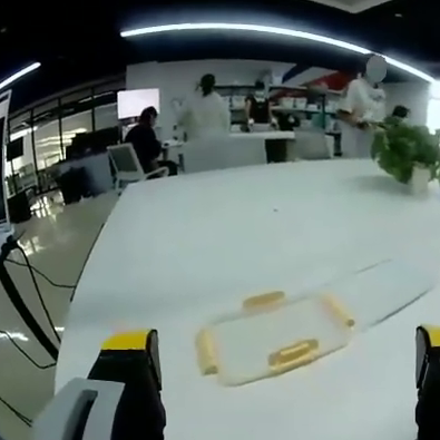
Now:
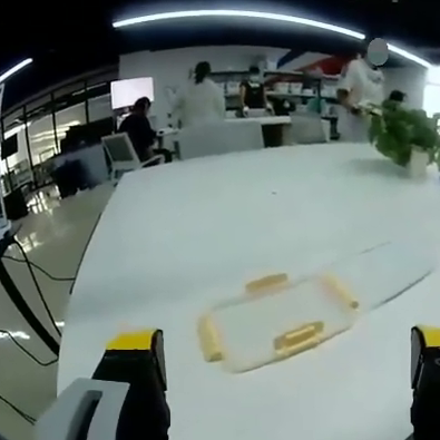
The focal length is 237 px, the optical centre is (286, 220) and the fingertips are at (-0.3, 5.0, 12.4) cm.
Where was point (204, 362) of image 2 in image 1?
[200, 375]
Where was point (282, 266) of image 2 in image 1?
[280, 284]
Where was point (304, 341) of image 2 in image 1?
[298, 358]
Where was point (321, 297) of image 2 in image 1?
[317, 315]
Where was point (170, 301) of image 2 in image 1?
[171, 313]
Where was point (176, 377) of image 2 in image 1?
[172, 387]
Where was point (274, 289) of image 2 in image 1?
[271, 306]
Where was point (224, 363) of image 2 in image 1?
[219, 376]
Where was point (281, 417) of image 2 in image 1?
[273, 431]
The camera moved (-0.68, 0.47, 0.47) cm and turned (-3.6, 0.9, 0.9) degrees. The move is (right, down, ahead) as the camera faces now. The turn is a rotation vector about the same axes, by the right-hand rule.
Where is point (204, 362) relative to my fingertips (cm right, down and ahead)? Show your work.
In image 1: (200, 375)
Lens distortion: too large to triangulate
Depth: about 22.1 cm
Right of the camera: about -9.4 cm
Down from the camera: about 16.1 cm
Offset = (right, down, depth) - fingertips = (-9.4, 16.1, 22.1) - (-0.3, 5.0, 12.4) = (-9.1, 11.1, 9.7) cm
Between the fingers? no
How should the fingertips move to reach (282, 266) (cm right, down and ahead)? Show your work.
In image 1: (280, 284)
Lens distortion: small
Without the rotation = (280, 284) rotated by (3.6, -0.9, -0.9) degrees = (277, 268)
Shift in x = 277 - 282 = -5 px, too small to triangulate
Depth: about 37.7 cm
Right of the camera = (x - centre x) * depth / focal length = (282 - 286) * 37.7 / 237 = -0.6 cm
Down from the camera = (y - centre y) * depth / focal length = (266 - 220) * 37.7 / 237 = 7.3 cm
Offset = (right, down, depth) - fingertips = (-0.6, 7.3, 37.7) - (-0.3, 5.0, 12.4) = (-0.3, 2.3, 25.3) cm
Between the fingers? no
